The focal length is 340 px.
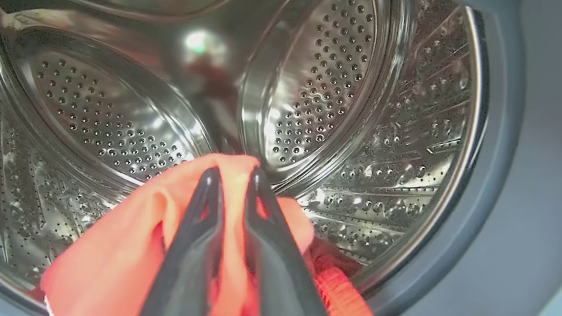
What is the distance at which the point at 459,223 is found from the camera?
0.530 feet

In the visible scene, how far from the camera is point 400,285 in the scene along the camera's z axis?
0.20 meters

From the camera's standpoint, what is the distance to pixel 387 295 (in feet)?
0.66

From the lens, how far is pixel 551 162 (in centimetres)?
12.3

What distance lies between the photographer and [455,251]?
0.17m
